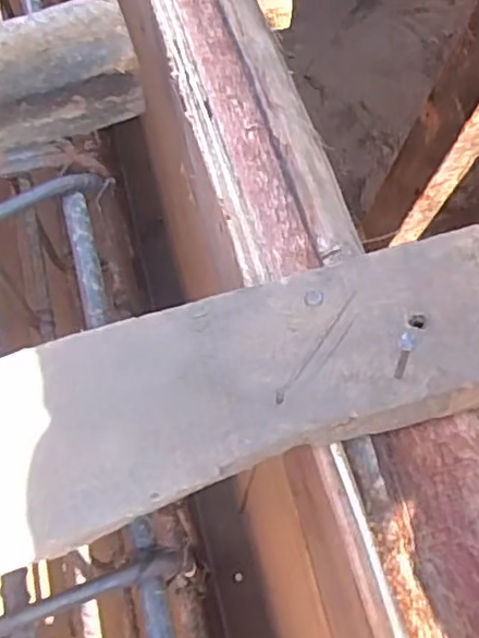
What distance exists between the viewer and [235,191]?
0.298 meters

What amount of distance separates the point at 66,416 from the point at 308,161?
16.5cm

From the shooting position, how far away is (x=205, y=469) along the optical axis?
24.1cm

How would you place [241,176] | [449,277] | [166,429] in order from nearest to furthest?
[166,429], [449,277], [241,176]

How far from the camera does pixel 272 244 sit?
28.9 cm

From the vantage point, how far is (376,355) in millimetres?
257

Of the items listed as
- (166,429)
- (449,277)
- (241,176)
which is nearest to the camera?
(166,429)

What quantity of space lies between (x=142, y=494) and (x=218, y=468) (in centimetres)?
2.8

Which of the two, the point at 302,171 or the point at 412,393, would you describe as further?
the point at 302,171

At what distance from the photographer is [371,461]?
260 mm

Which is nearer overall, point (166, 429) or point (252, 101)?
point (166, 429)

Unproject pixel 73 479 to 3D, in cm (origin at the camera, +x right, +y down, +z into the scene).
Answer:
(-5.9, 5.7, 23.8)

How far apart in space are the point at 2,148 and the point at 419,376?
0.240 metres

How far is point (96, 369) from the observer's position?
0.824 ft

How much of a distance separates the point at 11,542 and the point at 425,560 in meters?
0.147

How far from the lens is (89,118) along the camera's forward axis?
0.347 m

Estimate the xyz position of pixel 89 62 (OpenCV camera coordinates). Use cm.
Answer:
(-7.5, -12.9, 32.7)

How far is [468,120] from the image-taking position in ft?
2.231

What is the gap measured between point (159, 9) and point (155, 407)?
0.218m

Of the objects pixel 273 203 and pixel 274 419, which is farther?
pixel 273 203

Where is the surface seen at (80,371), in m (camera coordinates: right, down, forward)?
(-0.060, 0.020, 0.250)

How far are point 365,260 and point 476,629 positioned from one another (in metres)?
0.138

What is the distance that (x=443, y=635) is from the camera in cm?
23.7
